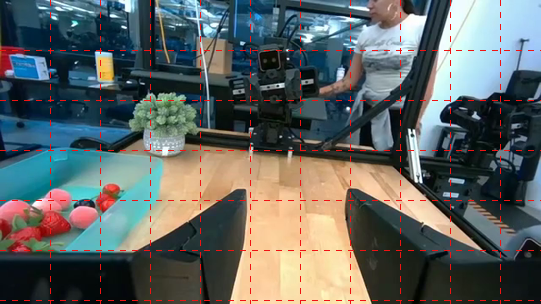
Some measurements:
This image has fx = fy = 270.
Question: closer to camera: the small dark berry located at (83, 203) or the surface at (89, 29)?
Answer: small dark berry located at (83, 203)

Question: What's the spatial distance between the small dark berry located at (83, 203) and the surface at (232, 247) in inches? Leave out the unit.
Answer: 15.8

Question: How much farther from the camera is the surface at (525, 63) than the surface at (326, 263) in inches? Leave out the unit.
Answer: 83.3

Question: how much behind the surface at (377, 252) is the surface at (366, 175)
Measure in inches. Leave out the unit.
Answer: 24.1

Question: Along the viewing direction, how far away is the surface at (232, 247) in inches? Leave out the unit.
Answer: 3.3

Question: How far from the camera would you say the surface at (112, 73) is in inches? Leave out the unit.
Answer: 84.6

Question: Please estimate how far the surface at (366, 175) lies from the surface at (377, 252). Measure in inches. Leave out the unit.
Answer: 25.5

